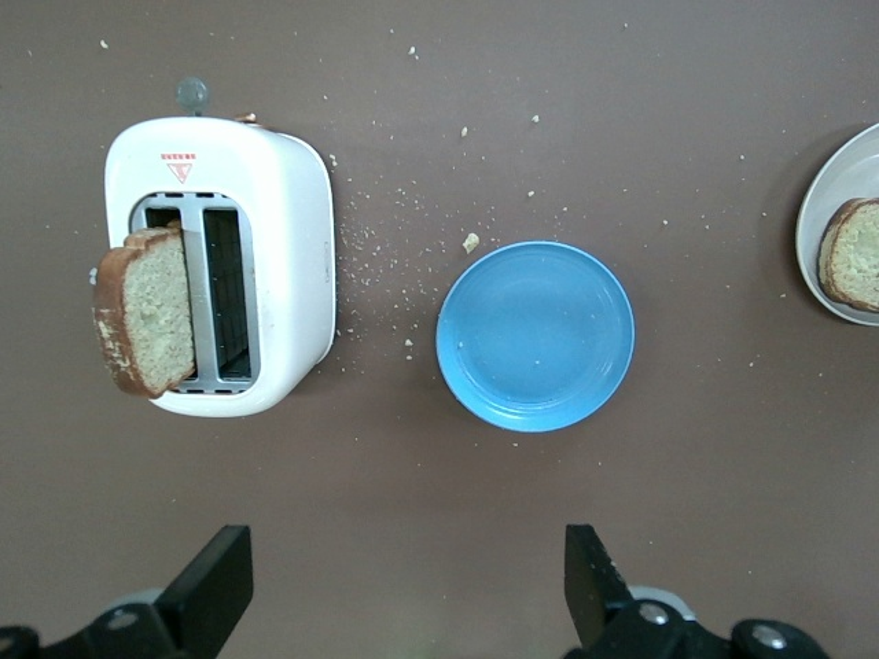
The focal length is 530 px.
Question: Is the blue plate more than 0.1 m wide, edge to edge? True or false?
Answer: True.

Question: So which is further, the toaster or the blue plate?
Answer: The blue plate.

